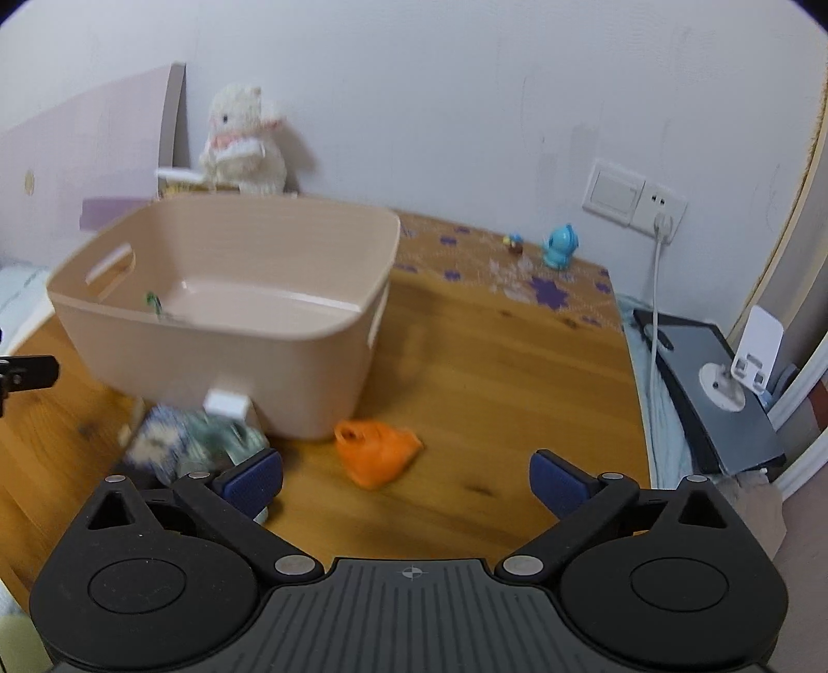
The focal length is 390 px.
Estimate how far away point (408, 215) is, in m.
0.636
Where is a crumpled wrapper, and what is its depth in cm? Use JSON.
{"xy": [378, 451], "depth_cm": 27.4}
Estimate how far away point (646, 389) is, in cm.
48.0
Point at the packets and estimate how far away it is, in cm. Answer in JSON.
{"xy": [192, 440], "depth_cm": 23.8}
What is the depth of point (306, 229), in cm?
36.9
